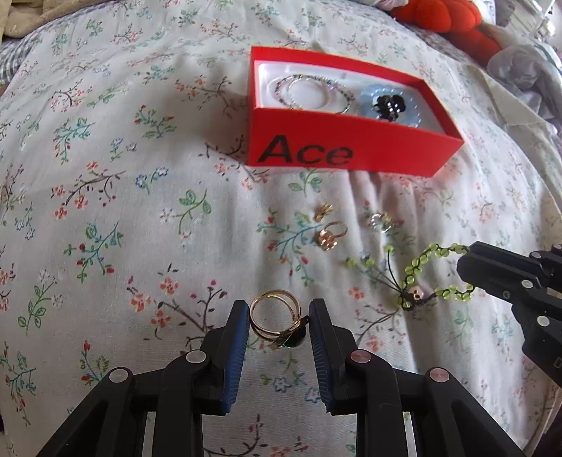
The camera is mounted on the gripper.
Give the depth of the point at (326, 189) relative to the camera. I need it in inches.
about 7.6 inches
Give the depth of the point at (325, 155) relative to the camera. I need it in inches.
about 7.4 inches
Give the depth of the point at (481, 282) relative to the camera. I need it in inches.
about 4.5 inches
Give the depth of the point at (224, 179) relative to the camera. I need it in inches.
about 6.9 inches
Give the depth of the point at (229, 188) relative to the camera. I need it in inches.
about 6.8 inches
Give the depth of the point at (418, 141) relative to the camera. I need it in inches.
about 6.8 inches
